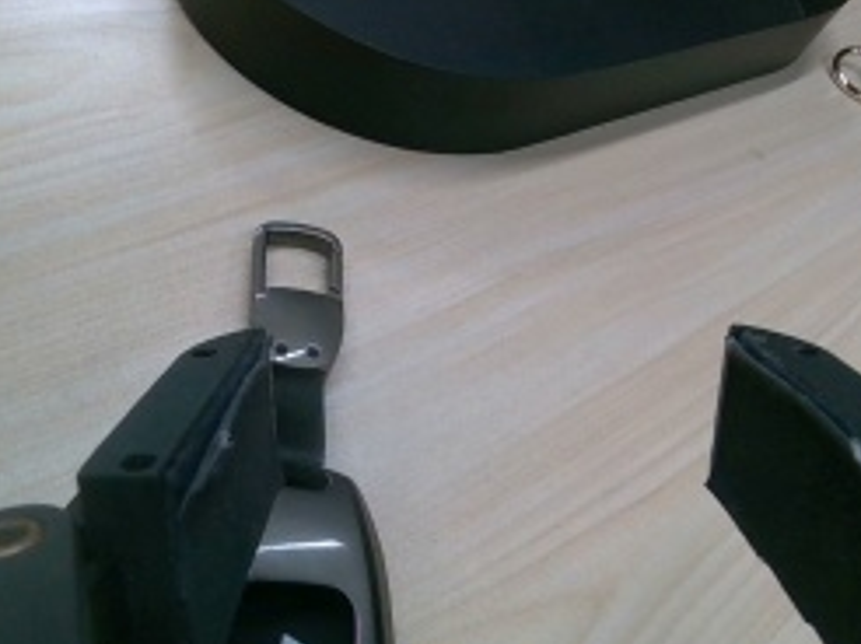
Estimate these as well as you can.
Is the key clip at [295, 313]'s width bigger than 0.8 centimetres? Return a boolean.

true

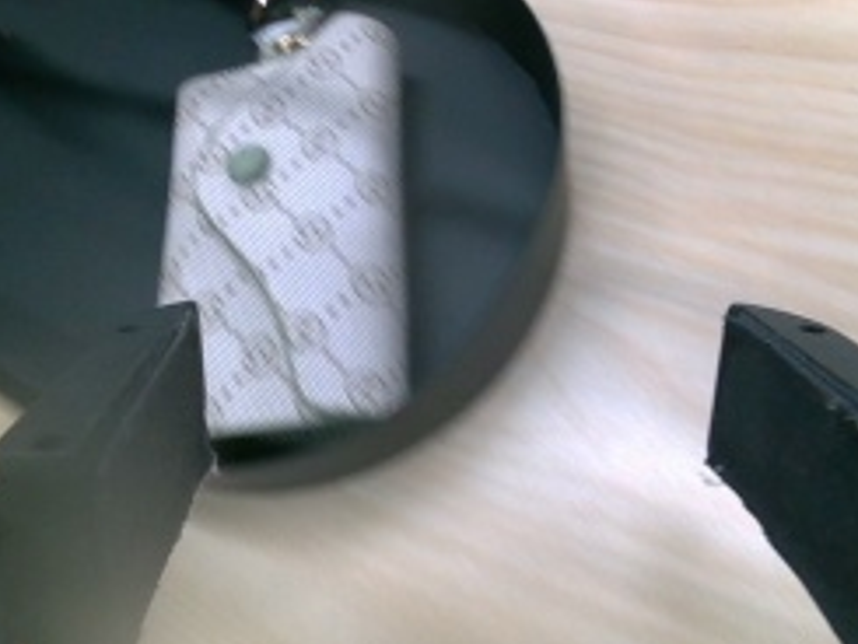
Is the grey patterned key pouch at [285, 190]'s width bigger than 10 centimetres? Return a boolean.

false

